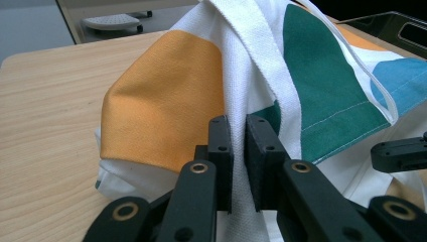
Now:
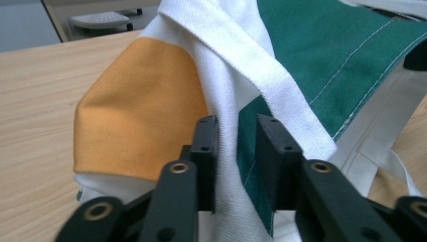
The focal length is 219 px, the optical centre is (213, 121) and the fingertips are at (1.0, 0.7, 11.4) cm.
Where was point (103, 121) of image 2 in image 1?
[131, 110]
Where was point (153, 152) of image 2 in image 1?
[177, 144]
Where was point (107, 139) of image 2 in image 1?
[135, 128]
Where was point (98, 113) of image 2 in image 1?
[127, 102]
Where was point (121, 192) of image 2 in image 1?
[144, 181]
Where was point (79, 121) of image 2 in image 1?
[108, 108]
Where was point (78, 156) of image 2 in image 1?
[106, 143]
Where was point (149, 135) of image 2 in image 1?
[174, 127]
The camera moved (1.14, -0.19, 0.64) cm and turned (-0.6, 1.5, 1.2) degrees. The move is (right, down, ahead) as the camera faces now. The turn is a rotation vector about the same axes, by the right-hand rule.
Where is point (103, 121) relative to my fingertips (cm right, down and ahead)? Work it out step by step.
Same point in image 1: (131, 110)
Lens distortion: small
Corrected for the turn = (131, 110) rotated by (0.6, -1.5, -1.2) degrees = (124, 109)
Disparity in x = 124 - 103 = 21 px
Pixels from centre = 124 - 213 = -89 px
Depth = (focal length × move right - pixels from centre × move ahead) / disparity = (219 × 1.14 - (-89) × 0.64) / 21 = (249.66 - (-56.96)) / 21 = 306.62 / 21 = 14.6 cm
Right of the camera = (x - centre x) × depth / focal length = (103 - 213) × 14.6 / 219 = -7.3 cm
Down from the camera = (y - centre y) × depth / focal length = (121 - 121) × 14.6 / 219 = 0.0 cm
From the fingertips = (right, down, depth) - fingertips = (-7.3, 0.0, 14.6) - (1.0, 0.7, 11.4) = (-8.3, -0.7, 3.2) cm
Between the fingers? no
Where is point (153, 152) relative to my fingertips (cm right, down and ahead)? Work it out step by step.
Same point in image 1: (177, 144)
Lens distortion: small
Corrected for the turn = (177, 144) rotated by (0.6, -1.5, -1.2) degrees = (172, 143)
Disparity in x = 172 - 153 = 19 px
Pixels from centre = 172 - 213 = -41 px
Depth = (focal length × move right - pixels from centre × move ahead) / disparity = (219 × 1.14 - (-41) × 0.64) / 19 = (249.66 - (-26.24)) / 19 = 275.9 / 19 = 14.5 cm
Right of the camera = (x - centre x) × depth / focal length = (153 - 213) × 14.5 / 219 = -4.0 cm
Down from the camera = (y - centre y) × depth / focal length = (152 - 121) × 14.5 / 219 = 2.1 cm
From the fingertips = (right, down, depth) - fingertips = (-4.0, 2.1, 14.5) - (1.0, 0.7, 11.4) = (-5.0, 1.4, 3.1) cm
Between the fingers? no
